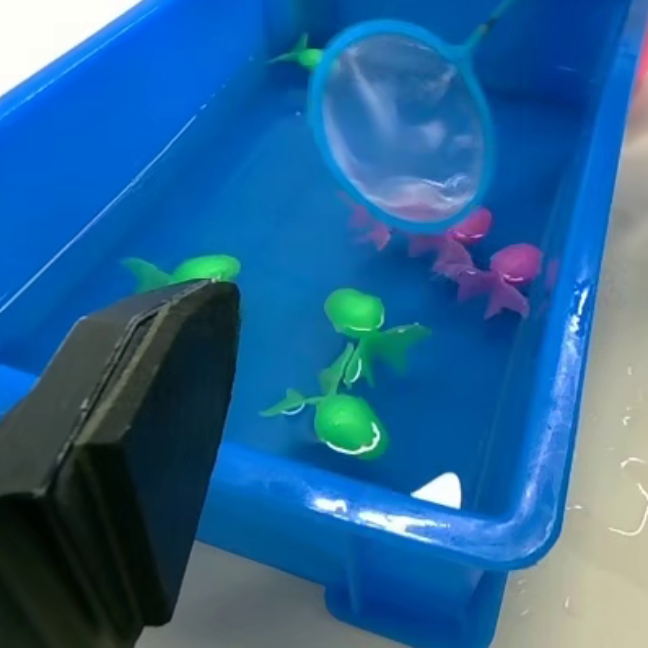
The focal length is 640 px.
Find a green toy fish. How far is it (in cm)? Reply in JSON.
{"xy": [217, 266], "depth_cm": 22.8}
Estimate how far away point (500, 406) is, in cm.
20.0
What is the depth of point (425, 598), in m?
0.15
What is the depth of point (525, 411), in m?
0.14
